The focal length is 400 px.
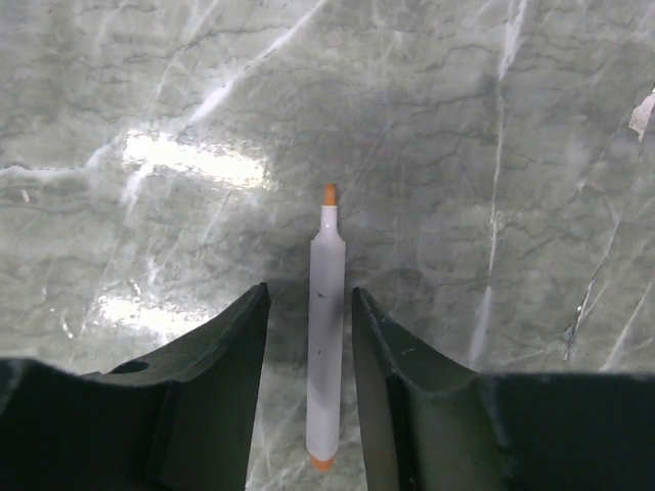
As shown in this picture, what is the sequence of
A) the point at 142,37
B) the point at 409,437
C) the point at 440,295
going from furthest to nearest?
the point at 440,295, the point at 142,37, the point at 409,437

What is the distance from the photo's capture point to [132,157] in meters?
0.142

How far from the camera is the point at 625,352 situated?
16.8 centimetres

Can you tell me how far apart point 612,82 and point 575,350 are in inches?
4.17

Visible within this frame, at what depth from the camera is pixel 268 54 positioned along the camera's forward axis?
0.138 meters

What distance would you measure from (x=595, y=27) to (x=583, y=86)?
2.0 centimetres

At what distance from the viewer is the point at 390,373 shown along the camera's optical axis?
0.071m

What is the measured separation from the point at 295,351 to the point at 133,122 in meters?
0.104

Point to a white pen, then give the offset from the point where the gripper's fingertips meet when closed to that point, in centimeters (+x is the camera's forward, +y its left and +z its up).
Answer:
(325,327), offset (0.2, -0.6, -1.2)

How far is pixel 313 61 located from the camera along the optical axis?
0.456 ft

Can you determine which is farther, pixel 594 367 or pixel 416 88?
pixel 594 367

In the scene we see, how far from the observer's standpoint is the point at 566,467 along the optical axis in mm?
29

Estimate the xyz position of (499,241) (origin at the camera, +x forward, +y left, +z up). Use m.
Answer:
(0.155, -0.068, 0.002)

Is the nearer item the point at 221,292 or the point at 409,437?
the point at 409,437

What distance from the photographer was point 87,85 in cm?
13.6

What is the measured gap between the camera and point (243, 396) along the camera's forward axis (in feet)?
0.336

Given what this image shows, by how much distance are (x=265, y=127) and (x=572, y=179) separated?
11.8cm

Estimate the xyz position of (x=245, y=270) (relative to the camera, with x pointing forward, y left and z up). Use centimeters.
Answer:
(15.2, 3.1, -0.8)
